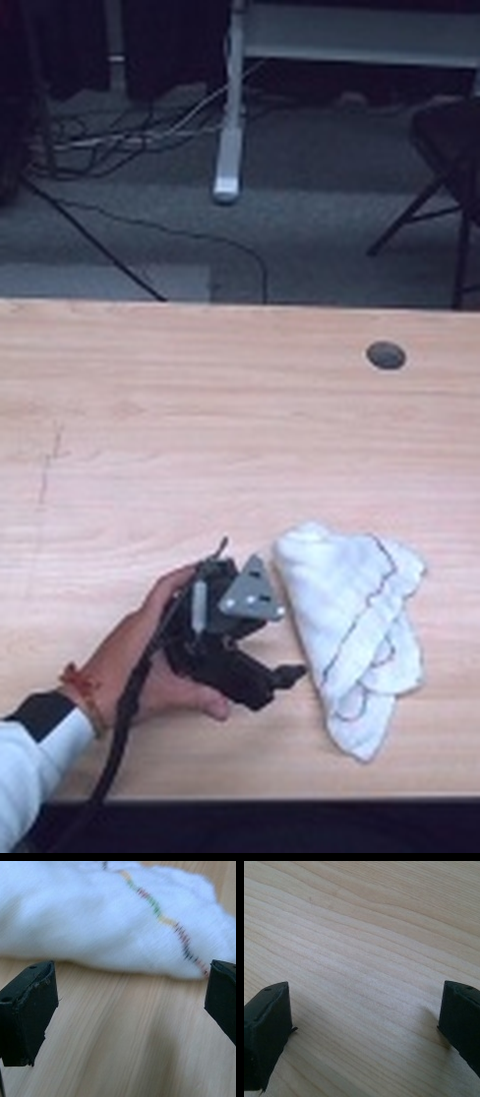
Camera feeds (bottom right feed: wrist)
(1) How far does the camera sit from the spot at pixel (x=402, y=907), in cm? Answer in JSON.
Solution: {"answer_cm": 14.6}
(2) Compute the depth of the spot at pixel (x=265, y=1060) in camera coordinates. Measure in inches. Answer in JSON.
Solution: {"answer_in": 2.5}
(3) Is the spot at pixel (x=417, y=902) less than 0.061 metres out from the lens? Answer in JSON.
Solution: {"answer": false}
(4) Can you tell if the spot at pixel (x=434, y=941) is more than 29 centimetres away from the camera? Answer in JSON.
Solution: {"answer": false}
